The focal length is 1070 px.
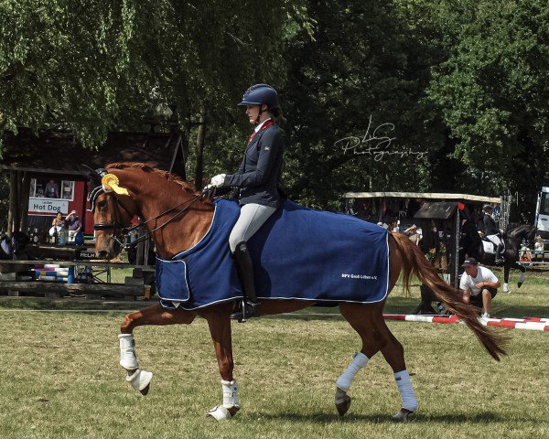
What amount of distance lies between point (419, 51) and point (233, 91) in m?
27.2

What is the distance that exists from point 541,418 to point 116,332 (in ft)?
27.4

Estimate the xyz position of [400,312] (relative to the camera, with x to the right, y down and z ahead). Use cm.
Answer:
(267, 197, 2269)

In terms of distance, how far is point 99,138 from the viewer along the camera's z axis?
72.7 ft

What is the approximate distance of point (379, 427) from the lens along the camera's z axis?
9156mm

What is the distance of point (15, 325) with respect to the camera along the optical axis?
57.5 ft

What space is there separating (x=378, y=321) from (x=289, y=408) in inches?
46.3

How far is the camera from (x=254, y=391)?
11.1 meters

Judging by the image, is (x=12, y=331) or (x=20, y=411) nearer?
(x=20, y=411)

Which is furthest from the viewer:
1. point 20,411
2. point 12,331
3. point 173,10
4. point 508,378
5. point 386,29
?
point 386,29

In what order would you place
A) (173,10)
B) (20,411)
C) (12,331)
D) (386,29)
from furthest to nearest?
(386,29), (173,10), (12,331), (20,411)

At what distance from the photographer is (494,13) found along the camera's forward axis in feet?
163

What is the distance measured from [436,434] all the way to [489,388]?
126 inches

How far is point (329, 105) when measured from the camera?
49.0 metres

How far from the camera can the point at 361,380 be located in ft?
40.1

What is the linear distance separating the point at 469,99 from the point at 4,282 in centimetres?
2840

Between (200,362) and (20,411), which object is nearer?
(20,411)

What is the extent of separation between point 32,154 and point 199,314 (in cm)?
1753

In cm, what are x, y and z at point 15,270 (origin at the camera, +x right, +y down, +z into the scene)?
(-598, 117, 2466)

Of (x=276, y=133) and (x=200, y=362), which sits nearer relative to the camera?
(x=276, y=133)

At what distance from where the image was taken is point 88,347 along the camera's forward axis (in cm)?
1466

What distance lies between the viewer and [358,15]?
4797 cm

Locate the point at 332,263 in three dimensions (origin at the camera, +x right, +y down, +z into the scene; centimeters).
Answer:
(53, 40, 974)
